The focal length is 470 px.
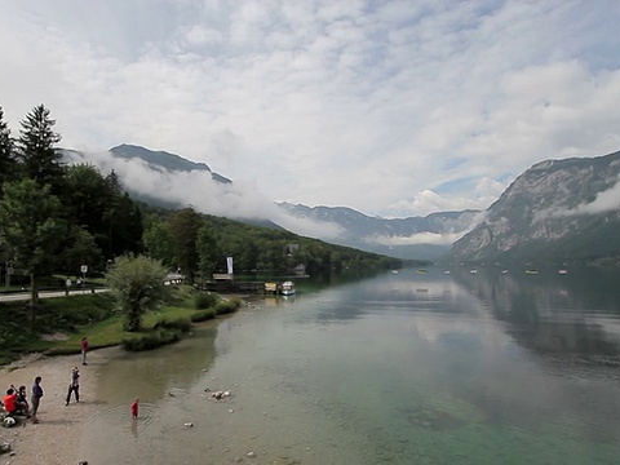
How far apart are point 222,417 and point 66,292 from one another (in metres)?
41.9

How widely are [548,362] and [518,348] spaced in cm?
787

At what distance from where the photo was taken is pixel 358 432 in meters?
28.0

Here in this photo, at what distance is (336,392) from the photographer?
36.4 meters

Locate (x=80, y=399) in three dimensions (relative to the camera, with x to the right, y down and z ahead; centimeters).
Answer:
(-1570, 1144, 3126)

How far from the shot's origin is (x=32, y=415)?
26549 millimetres

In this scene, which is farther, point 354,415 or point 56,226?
point 56,226

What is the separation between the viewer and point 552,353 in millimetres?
54718

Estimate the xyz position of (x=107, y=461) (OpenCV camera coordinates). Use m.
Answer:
(-9.73, 11.01, 22.03)

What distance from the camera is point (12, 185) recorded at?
4744 centimetres

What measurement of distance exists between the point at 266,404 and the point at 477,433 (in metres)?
13.4

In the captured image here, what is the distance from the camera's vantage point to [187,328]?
61.9 metres

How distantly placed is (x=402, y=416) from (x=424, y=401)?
4456 millimetres

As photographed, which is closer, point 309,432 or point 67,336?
point 309,432

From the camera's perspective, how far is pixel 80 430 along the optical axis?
84.3 ft

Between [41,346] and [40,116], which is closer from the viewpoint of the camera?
[41,346]

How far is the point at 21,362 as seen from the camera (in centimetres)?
3888

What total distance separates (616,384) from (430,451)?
82.2 ft

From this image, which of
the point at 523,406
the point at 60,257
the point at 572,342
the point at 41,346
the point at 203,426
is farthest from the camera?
the point at 572,342

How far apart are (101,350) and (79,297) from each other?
18.2m

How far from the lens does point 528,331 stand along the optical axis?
7137 centimetres

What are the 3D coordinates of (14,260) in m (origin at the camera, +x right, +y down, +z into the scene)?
(-29.90, 2.82, 45.92)

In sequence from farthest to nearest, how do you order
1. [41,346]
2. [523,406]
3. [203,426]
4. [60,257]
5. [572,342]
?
1. [572,342]
2. [60,257]
3. [41,346]
4. [523,406]
5. [203,426]
